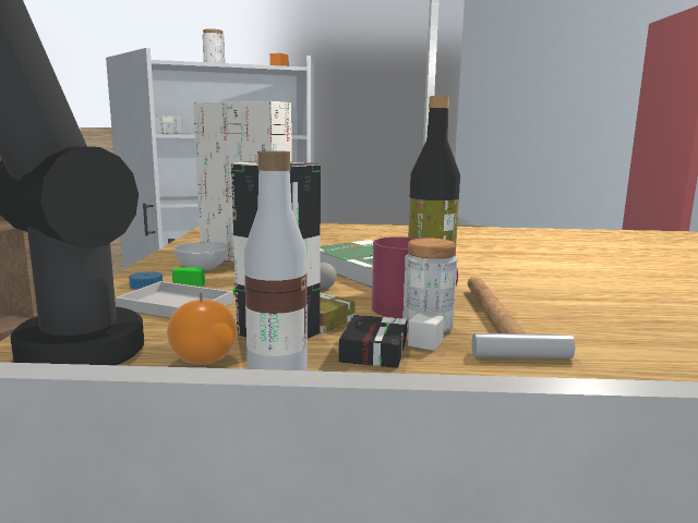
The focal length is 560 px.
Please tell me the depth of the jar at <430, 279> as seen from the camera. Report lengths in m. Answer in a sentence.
From the lens, the jar at <430, 279> is about 0.680 m away.

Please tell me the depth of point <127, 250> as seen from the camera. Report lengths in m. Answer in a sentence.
From the lens, point <127, 250> is about 2.212 m away.

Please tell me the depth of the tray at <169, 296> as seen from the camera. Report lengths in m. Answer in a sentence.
From the lens, the tray at <169, 296> is about 0.835 m away.

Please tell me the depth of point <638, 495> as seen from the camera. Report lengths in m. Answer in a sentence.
From the lens, point <638, 495> is about 0.306 m away.

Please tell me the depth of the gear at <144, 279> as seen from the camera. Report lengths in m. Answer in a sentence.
From the lens, the gear at <144, 279> is about 0.879 m away.

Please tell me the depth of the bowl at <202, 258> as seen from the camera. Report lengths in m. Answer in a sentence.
From the lens, the bowl at <202, 258> is about 0.971 m away.

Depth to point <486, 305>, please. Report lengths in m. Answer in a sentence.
The depth at point <486, 305> is 0.766 m.

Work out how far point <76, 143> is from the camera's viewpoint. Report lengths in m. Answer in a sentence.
Seen from the camera, point <76, 143> lies at a depth of 0.560 m.

